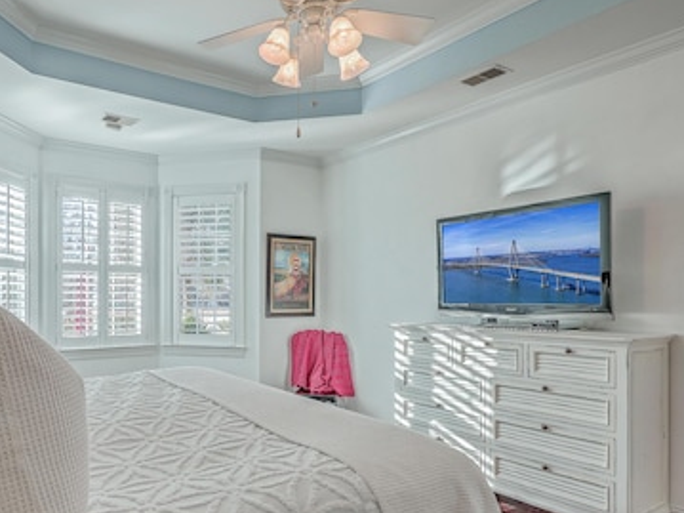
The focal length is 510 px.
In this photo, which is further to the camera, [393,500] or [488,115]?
[488,115]

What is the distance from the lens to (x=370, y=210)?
4.54m

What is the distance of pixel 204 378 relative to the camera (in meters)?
2.19

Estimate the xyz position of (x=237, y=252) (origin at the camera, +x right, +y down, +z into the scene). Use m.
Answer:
(-0.96, -0.03, 4.47)

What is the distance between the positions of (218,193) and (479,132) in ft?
7.03

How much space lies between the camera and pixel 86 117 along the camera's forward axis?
3.47m

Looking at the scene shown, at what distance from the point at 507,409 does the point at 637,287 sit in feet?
3.02

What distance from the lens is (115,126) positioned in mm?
3651

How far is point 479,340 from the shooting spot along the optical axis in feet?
10.5

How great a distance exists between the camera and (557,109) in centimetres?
350

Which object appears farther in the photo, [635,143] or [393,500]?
[635,143]

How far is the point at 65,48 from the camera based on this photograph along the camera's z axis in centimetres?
292

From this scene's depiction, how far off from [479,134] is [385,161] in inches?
32.5

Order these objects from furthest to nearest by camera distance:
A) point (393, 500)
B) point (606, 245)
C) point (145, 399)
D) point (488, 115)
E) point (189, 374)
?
point (488, 115)
point (606, 245)
point (189, 374)
point (145, 399)
point (393, 500)

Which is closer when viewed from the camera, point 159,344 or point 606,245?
point 606,245

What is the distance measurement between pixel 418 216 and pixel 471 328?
4.02 ft

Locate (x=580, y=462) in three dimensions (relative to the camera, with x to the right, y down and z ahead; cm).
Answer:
(112, 102, 270)

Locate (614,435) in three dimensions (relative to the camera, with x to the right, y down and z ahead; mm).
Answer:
(1221, 848, 2623)

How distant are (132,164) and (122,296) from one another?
119cm

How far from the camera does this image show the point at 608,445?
2.63 meters

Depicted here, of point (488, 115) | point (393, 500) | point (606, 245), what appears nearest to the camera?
point (393, 500)

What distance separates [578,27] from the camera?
9.43 feet

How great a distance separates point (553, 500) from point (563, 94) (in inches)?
91.1
